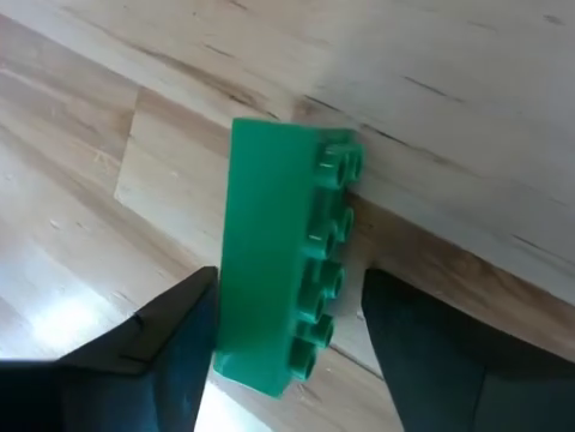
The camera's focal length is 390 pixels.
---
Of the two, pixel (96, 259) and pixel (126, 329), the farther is pixel (96, 259).
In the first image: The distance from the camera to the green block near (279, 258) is 3.2 inches.
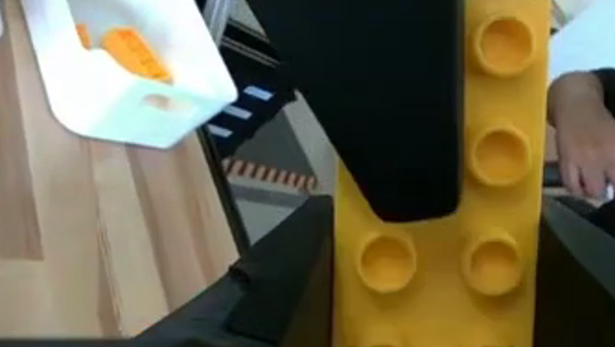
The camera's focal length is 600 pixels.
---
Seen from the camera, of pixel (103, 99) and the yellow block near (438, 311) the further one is pixel (103, 99).
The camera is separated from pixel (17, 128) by 18.1 inches.
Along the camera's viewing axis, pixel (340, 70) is 2.8 inches out.
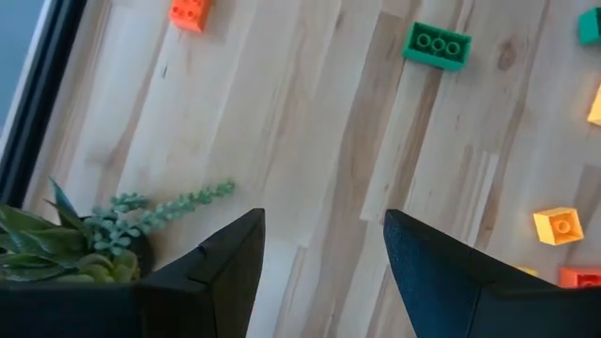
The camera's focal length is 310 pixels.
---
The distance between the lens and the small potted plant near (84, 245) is 10.2 inches.
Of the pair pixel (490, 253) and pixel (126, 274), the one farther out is pixel (490, 253).
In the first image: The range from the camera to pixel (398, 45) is 3.4 inches.
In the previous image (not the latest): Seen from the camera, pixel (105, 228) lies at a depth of 18.3 inches.
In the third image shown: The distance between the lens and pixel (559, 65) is 13.4 inches.
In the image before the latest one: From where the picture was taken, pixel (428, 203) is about 3.5 inches away.
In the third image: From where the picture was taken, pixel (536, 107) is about 13.4 inches away.
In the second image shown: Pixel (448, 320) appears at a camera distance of 3.7 inches.
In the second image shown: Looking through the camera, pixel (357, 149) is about 3.2 inches away.
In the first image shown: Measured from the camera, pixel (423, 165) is 3.5 inches away.
